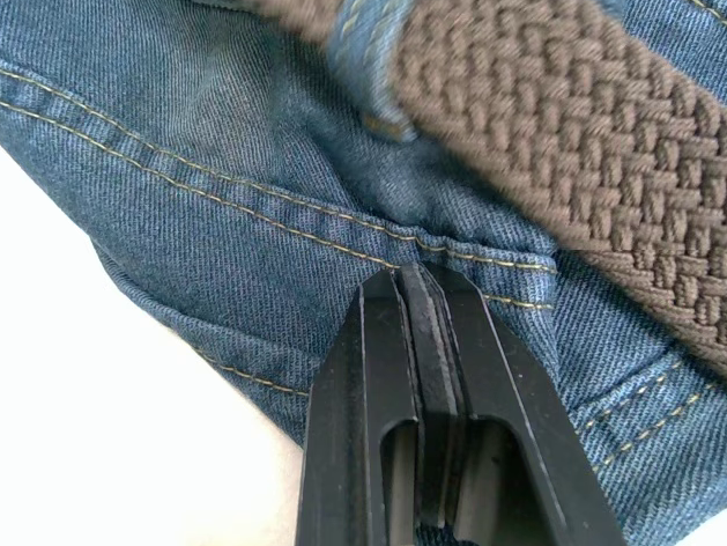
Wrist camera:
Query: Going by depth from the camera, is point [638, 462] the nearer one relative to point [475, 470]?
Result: no
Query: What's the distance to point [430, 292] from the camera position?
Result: 76 mm
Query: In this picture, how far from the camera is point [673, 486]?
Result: 81 mm
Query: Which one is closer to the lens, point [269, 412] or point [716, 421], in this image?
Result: point [716, 421]
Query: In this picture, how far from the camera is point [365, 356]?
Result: 64 mm
